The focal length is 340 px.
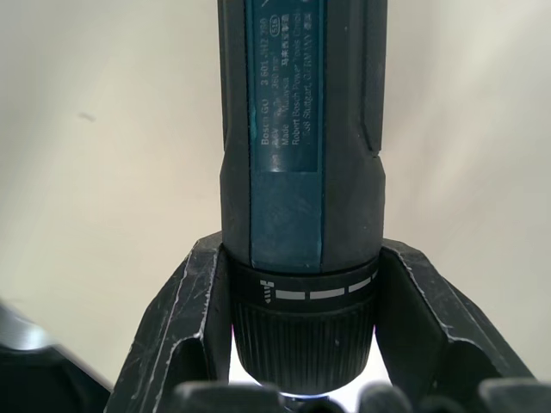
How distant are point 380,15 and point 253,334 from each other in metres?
0.074

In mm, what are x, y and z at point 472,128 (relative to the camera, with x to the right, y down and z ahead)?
(59, -23, 101)

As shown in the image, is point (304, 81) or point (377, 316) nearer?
point (304, 81)

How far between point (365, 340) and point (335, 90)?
6.0 cm

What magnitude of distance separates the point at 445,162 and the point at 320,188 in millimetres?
57

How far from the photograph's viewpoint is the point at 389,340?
0.264 feet

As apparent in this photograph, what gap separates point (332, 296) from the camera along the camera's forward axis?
0.073 m

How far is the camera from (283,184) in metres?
0.068

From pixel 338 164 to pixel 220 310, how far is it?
39 mm

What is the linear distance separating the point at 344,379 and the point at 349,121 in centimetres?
6.3

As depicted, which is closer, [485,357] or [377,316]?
[485,357]

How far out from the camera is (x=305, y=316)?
0.074m

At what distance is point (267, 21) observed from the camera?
0.063 meters

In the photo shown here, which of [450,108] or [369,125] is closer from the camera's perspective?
[369,125]

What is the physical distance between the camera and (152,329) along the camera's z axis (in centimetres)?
6.1

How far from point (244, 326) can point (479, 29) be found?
10.6cm

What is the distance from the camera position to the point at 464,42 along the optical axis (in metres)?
0.098

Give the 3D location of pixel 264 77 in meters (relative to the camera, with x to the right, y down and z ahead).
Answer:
(-0.002, -0.024, 0.065)

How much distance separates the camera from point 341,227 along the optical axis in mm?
69

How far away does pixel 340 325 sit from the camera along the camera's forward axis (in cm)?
7.6

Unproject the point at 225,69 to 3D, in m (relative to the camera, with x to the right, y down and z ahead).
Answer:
(-0.010, -0.028, 0.070)
